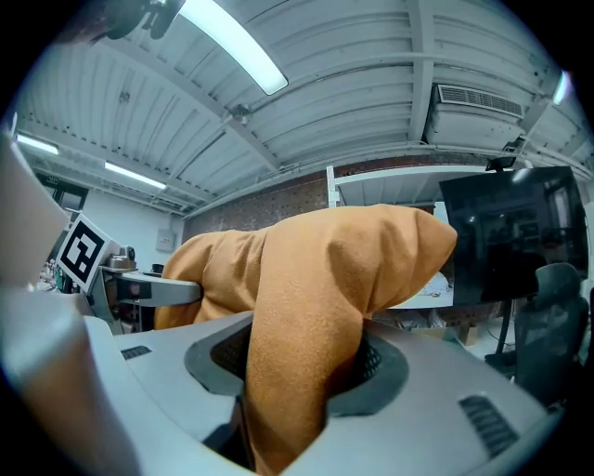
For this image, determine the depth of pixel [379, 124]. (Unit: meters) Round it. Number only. 1.3
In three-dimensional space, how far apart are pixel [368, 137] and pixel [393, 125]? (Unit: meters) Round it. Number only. 0.3
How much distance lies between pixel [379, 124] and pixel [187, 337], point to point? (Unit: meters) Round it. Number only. 2.2
